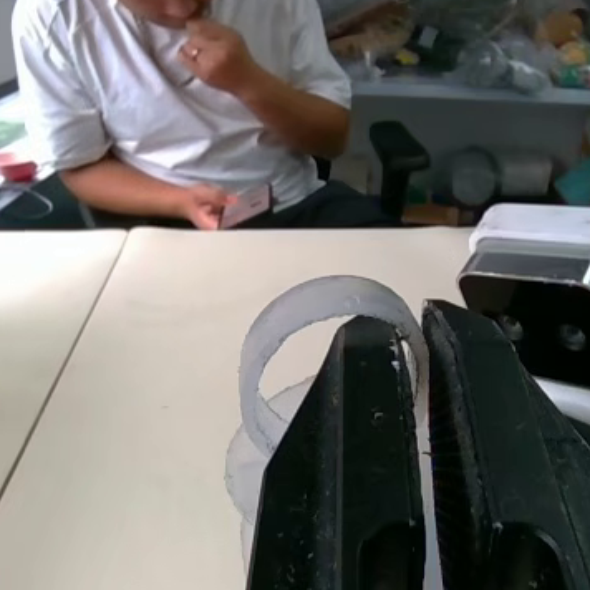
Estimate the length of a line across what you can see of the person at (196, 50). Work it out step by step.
Actual span ≈ 47.1 cm
Endpoints: (16, 56), (327, 47)
Span in pixels = √((327 - 16)² + (56 - 47)²) = 311 px
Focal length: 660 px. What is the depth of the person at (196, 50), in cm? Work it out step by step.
Depth = focal length × actual span / span in pixels = 660 × 47.1 / 311 = 100.0 cm
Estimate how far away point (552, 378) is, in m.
0.178
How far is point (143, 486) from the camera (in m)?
0.380
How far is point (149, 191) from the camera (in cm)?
100.9
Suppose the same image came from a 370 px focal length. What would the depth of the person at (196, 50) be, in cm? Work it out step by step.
Depth = focal length × actual span / span in pixels = 370 × 47.1 / 311 = 56.0 cm
